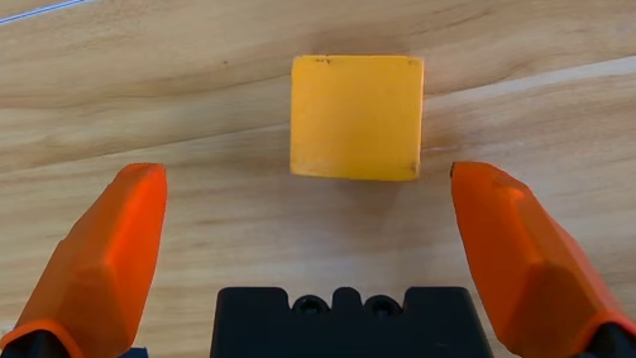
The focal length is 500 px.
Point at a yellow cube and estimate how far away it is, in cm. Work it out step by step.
Position in the image: (355, 103)
Edge pixels: (291, 115), (421, 119)
Size in pixels = √((421 - 291)² + (119 - 115)²) = 130 px
Real size ≈ 3.9 cm
Distance from the camera = focal length · real size / size in pixels = 500 · 3.9 / 130 = 15.0 cm
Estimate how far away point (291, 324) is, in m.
0.08
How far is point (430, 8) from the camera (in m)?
0.18
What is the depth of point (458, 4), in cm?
17.8
